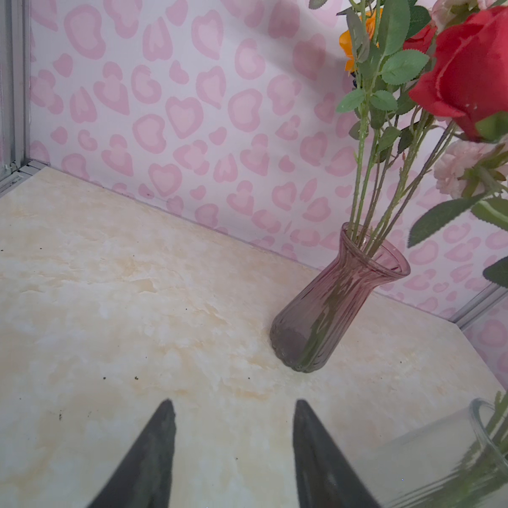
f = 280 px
By how much, and which way, is the red rose off to the side of the gripper (cm)? A rough figure will do.

right 11

vertical distance from gripper axis to the red rose (gripper frame) (cm)? A rough figure will do.

up 10

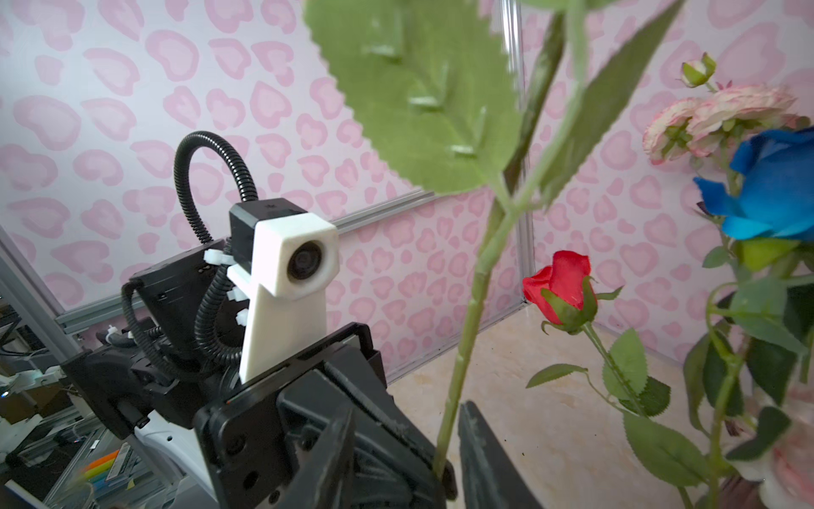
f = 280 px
By how much, and which way, is the red rose @ (562, 282) off to the side of the gripper (cm)? A rough figure will do.

right 13

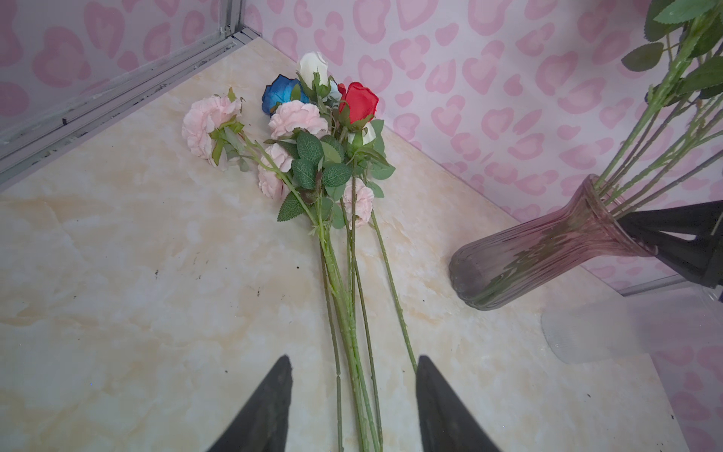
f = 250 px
By how much, and which way, is the loose flowers @ (313, 156) off to the side of the gripper (cm)? A rough figure will do.

left 4

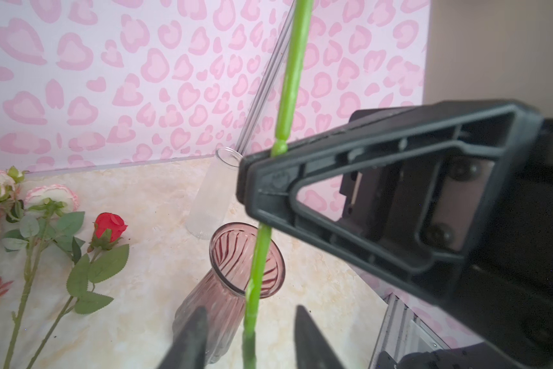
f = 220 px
By how much, and which way, is the single red rose @ (109, 226) off to the side of the gripper (cm)? A rough figure will do.

left 25

